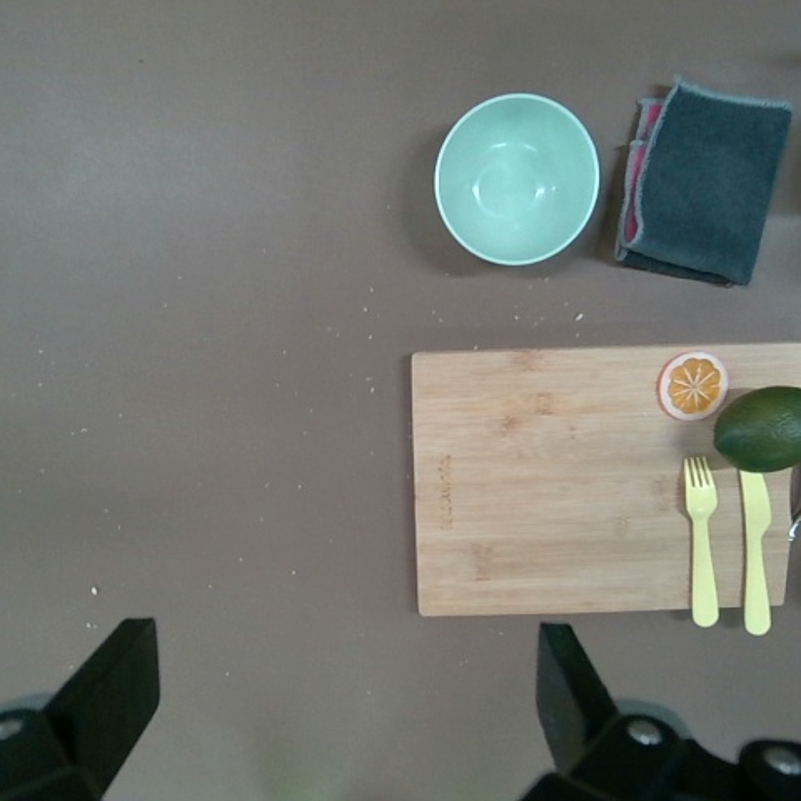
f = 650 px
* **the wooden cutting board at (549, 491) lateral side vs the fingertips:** right
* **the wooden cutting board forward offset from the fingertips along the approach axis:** 0.39 meters
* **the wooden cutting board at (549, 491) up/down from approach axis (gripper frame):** down by 0.06 meters
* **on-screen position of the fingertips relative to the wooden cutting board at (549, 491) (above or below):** below
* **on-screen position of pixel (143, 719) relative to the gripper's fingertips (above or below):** below
